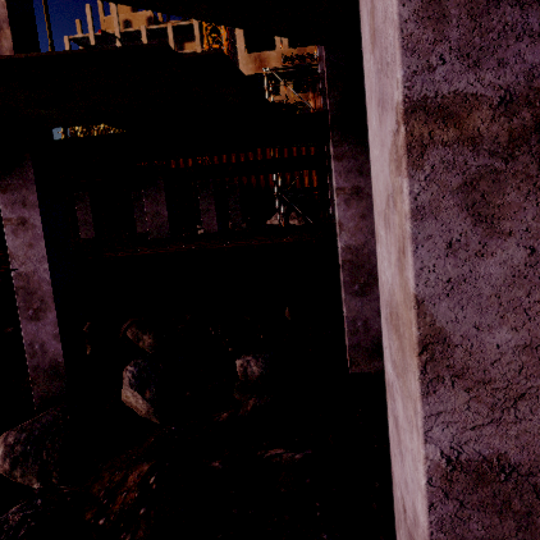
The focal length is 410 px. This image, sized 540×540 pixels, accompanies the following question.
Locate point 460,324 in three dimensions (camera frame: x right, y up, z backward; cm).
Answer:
(44, -12, -91)

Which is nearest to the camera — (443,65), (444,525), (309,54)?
(443,65)

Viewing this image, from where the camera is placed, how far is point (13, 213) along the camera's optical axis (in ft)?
21.1

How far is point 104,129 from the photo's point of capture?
25.3 m

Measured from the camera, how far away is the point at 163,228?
11.4 m

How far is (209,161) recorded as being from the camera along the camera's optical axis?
16.1m

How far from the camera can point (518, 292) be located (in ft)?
2.89

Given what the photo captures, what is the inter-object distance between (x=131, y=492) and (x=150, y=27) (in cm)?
7092

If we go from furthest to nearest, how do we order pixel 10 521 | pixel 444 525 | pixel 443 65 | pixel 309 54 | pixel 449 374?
1. pixel 309 54
2. pixel 10 521
3. pixel 444 525
4. pixel 449 374
5. pixel 443 65

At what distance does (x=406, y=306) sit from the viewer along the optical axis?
100cm

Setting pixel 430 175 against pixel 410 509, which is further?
pixel 410 509

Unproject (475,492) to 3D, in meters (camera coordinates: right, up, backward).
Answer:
(0.50, -0.53, -0.97)

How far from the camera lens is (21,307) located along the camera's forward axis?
6668 mm

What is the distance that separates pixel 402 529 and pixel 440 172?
1.28 meters

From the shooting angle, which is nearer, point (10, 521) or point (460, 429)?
point (460, 429)

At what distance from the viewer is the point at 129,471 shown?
14.1 feet

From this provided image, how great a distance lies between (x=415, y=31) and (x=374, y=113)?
1.40ft

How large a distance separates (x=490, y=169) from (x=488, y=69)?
21cm

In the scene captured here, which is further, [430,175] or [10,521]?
[10,521]

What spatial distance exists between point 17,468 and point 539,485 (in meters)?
6.59

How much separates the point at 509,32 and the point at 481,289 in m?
0.55

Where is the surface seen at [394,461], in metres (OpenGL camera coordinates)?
(0.47, -0.70, -1.51)

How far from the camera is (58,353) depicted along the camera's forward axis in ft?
22.0
